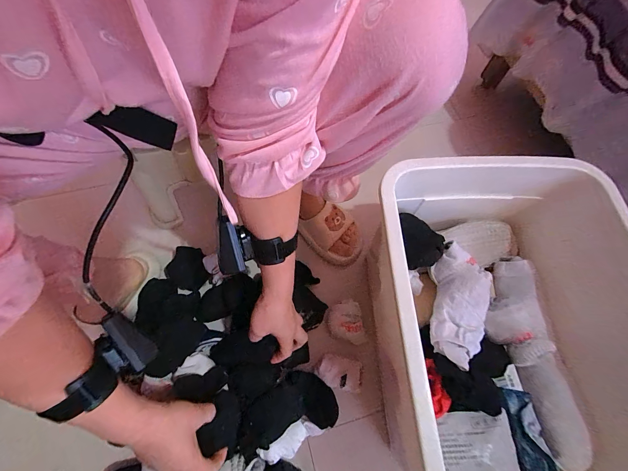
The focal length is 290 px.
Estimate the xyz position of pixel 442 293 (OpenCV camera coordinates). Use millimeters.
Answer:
(197, 89, 444)

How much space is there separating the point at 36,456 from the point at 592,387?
884mm

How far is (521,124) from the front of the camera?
71.3 centimetres

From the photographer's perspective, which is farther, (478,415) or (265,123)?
(478,415)

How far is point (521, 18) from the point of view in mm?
645

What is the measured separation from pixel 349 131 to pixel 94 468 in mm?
721

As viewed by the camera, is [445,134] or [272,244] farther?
[445,134]

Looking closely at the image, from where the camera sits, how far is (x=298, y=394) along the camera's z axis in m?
0.485

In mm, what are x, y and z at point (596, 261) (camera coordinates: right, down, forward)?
(430, 39, 440)

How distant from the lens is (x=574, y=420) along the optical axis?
404mm

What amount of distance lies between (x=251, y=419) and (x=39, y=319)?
32.0cm

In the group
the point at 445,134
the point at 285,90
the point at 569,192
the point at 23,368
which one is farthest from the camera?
the point at 445,134

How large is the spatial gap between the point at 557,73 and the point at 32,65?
0.882 m

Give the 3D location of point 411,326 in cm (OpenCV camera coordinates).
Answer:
(10.5, 9.8, 31.4)

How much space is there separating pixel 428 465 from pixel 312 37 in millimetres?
363

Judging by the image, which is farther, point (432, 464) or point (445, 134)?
point (445, 134)

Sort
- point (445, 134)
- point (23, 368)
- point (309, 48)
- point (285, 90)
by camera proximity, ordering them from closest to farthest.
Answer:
1. point (309, 48)
2. point (285, 90)
3. point (23, 368)
4. point (445, 134)

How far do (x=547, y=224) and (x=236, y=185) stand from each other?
0.538 m

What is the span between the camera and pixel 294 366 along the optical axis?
0.511m

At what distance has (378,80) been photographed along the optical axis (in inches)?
8.78

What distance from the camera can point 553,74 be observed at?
646mm

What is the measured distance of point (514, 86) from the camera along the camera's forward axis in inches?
29.00

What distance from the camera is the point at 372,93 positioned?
23.1 cm
